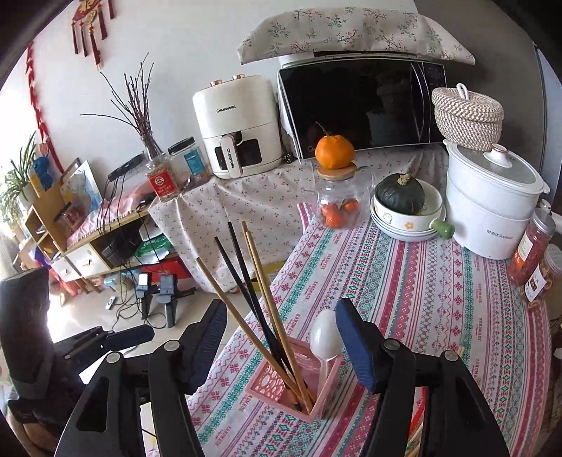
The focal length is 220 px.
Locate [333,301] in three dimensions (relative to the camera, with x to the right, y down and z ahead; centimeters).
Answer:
(8.4, 9.0, 34.3)

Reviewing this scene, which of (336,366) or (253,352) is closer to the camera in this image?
(336,366)

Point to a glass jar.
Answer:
(342,200)

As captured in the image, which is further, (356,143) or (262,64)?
(262,64)

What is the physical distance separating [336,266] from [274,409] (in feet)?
0.877

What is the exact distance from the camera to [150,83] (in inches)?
21.80

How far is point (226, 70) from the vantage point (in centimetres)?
56.8

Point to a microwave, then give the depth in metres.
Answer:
(362, 105), 0.411 metres

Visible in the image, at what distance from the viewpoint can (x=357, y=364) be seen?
0.083 metres

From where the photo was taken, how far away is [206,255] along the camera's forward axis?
0.696m

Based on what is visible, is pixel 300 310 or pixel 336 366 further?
pixel 300 310

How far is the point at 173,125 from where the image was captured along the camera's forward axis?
68.9 centimetres

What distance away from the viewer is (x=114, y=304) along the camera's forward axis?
966mm

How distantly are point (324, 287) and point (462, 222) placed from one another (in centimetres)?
29.9

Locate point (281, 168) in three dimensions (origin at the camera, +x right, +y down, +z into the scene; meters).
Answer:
(-0.003, -0.229, 0.599)

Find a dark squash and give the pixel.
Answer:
(402, 200)

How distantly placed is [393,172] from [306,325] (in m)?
0.504

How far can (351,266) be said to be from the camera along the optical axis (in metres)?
0.385

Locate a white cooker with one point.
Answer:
[492, 211]

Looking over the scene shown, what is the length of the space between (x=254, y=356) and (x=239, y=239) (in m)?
0.466

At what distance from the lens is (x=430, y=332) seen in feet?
0.825
